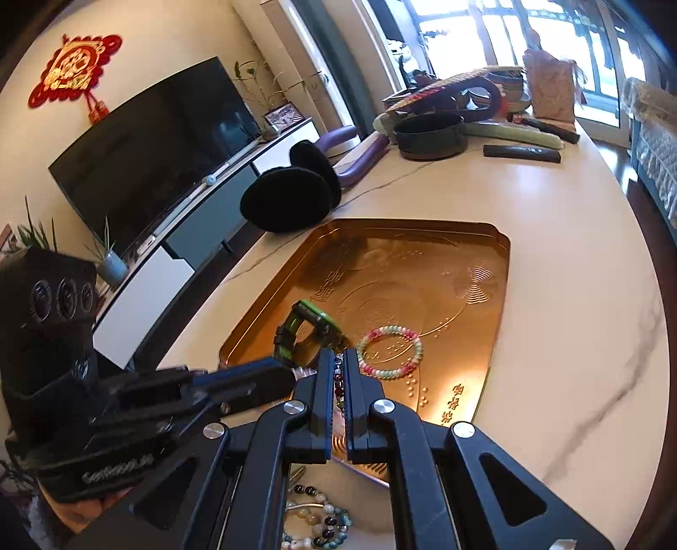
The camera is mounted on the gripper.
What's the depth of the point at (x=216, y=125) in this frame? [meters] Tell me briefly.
The distance between the lens and the point at (x=216, y=125) is 1.103 m.

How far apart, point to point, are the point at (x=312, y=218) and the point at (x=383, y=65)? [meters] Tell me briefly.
The 3D distance between the point at (x=312, y=218) and the point at (x=383, y=65) comes to 1.903 m.

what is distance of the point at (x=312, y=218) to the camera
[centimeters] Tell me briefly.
The point at (x=312, y=218) sits 38.5 cm from the camera.

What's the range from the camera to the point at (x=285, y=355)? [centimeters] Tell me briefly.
The point at (x=285, y=355) appears at a camera distance of 22.8 cm.

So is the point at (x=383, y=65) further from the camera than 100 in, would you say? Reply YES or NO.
NO

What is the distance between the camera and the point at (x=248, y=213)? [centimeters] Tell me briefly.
Seen from the camera, the point at (x=248, y=213) lies at a depth of 36.2 cm.

